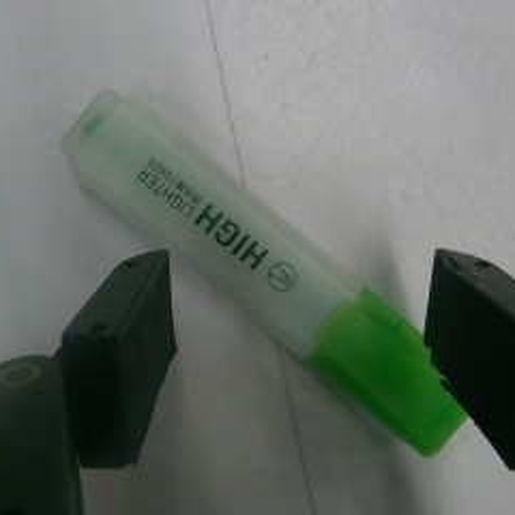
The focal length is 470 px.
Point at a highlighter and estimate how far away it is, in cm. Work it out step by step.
Position in the image: (138, 162)
Endpoints: (80, 116), (455, 426)
Size in the image = √((455 − 80)² + (426 − 116)²) = 487 px
True size ≈ 12.1 cm
Distance from the camera = focal length × true size / size in the image = 470 × 12.1 / 487 = 11.7 cm
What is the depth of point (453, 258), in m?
0.09
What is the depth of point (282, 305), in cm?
11.4
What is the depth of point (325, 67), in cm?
12.7
